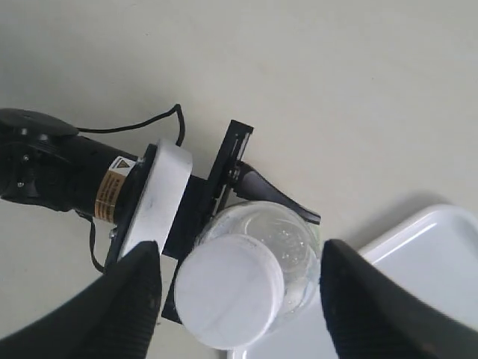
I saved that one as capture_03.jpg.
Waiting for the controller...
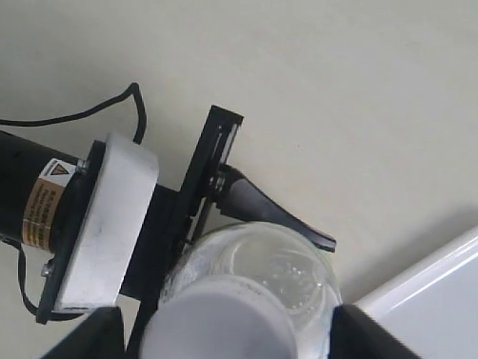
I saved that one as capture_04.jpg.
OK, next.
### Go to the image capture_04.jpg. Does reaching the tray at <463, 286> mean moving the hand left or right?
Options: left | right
right

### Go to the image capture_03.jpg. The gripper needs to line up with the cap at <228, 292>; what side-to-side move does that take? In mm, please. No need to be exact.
left 5 mm

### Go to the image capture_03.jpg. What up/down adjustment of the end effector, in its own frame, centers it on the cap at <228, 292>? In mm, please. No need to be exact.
down 15 mm

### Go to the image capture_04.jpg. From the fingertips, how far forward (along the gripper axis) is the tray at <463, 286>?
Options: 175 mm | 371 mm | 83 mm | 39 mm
175 mm

